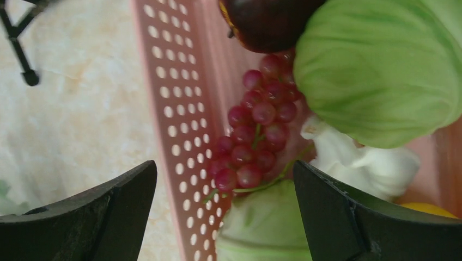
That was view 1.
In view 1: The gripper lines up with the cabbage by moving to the right.
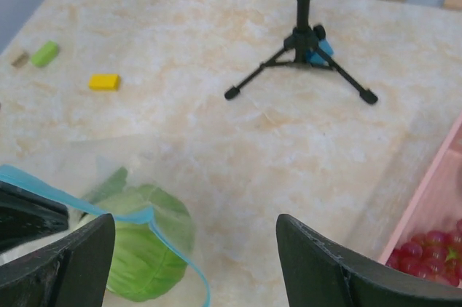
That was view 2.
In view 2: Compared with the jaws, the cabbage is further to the left in the image.
